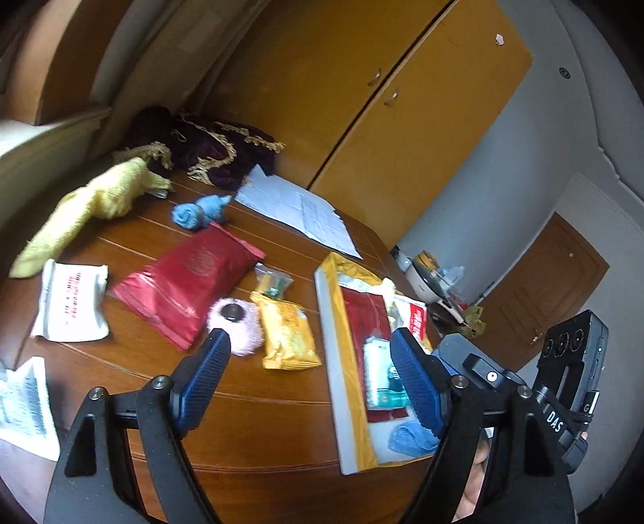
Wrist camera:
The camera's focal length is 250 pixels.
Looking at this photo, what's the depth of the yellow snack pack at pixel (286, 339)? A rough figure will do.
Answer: approx. 220 mm
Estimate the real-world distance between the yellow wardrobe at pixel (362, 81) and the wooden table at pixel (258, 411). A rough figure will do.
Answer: approx. 749 mm
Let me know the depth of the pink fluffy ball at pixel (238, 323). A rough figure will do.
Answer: approx. 202 mm
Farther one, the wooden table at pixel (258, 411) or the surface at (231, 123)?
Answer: the surface at (231, 123)
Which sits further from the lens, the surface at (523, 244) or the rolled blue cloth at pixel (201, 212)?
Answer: the surface at (523, 244)
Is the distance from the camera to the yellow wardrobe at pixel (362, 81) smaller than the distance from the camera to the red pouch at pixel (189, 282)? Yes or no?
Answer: no
